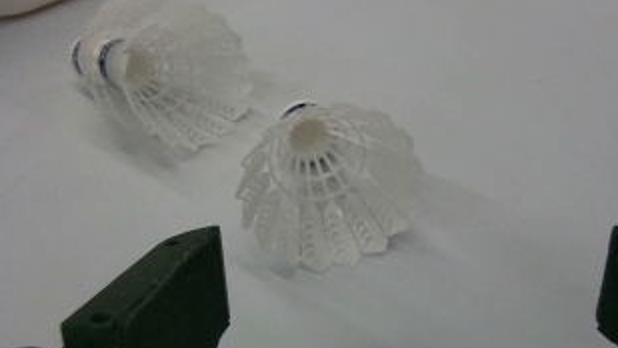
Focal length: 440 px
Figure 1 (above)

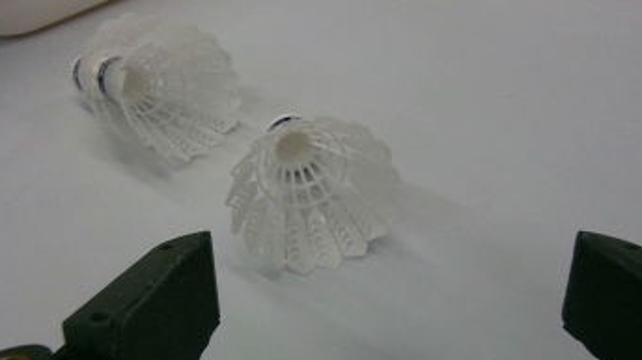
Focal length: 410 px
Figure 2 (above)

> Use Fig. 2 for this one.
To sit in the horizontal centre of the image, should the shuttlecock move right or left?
Right
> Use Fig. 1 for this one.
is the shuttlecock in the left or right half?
Left
